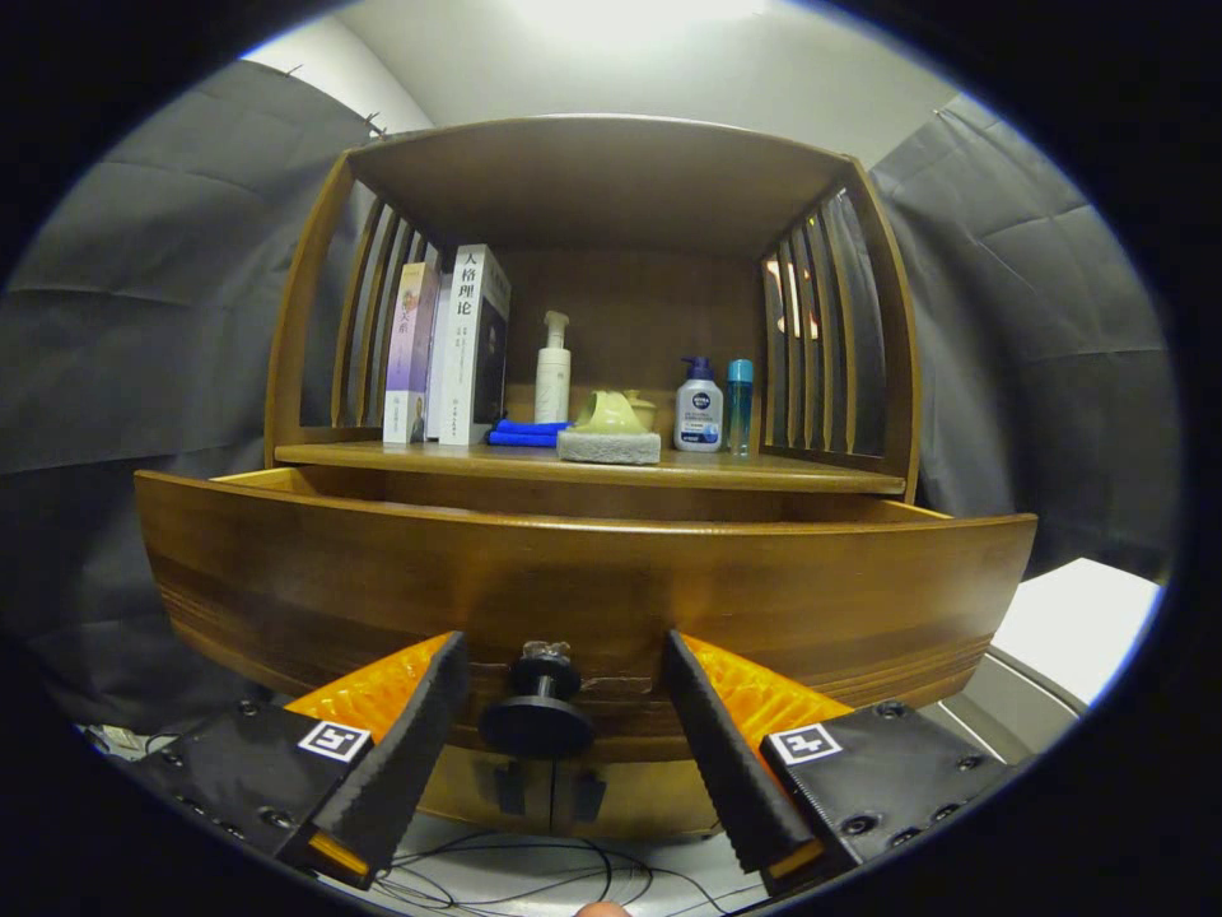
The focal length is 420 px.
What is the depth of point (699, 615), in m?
0.144
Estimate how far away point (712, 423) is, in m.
0.507
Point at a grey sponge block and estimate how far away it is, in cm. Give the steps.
Position in the image: (583, 447)
Edge pixels: (556, 445), (659, 449)
Size in pixels = √((659 - 556)² + (449 - 445)²) = 103 px
Actual size ≈ 7.2 cm
Depth = focal length · actual size / size in pixels = 420 · 7.2 / 103 = 29.4 cm
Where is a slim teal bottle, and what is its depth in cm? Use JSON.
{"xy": [741, 371], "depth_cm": 49.8}
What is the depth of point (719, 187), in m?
0.363
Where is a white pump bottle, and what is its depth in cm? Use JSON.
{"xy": [549, 358], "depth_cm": 50.6}
